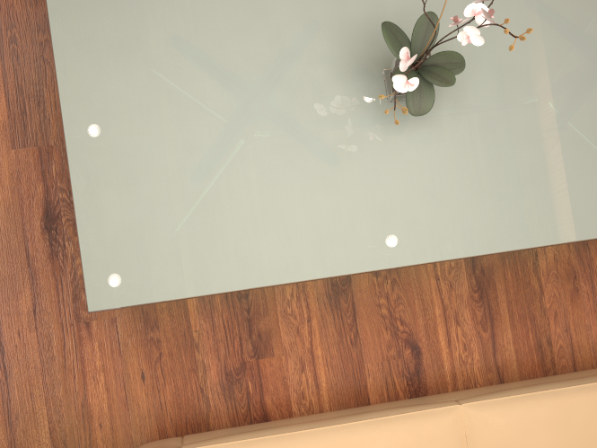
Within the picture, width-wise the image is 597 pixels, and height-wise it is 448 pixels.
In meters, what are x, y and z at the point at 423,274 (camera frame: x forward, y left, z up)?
(2.57, -0.40, -0.16)

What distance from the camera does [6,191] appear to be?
8.00ft

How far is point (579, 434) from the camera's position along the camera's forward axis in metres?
2.13

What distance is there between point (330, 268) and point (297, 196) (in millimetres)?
199

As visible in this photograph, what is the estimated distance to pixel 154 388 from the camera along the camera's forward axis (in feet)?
7.96

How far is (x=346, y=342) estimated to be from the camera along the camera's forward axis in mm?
2514

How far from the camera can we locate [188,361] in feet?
8.04

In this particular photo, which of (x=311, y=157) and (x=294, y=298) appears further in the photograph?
(x=294, y=298)

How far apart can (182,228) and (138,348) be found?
2.17 ft

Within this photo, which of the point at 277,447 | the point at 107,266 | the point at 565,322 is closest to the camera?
the point at 107,266

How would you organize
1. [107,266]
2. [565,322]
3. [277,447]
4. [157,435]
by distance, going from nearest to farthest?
1. [107,266]
2. [277,447]
3. [157,435]
4. [565,322]

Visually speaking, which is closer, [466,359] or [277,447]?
[277,447]

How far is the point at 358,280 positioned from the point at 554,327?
66 centimetres

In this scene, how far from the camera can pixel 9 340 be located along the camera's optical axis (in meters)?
2.39

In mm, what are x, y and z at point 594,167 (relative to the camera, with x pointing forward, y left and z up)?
(2079, -763, 144)

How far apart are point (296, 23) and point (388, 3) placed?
0.24 m

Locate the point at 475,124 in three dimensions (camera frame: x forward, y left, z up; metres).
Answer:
(2.05, -0.45, 0.25)

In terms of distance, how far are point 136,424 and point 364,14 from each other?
1377 mm

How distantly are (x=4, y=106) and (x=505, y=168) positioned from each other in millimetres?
1525

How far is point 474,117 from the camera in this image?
6.74 ft

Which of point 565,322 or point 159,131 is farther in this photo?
point 565,322

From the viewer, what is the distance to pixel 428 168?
79.8 inches

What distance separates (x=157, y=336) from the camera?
2.45 meters
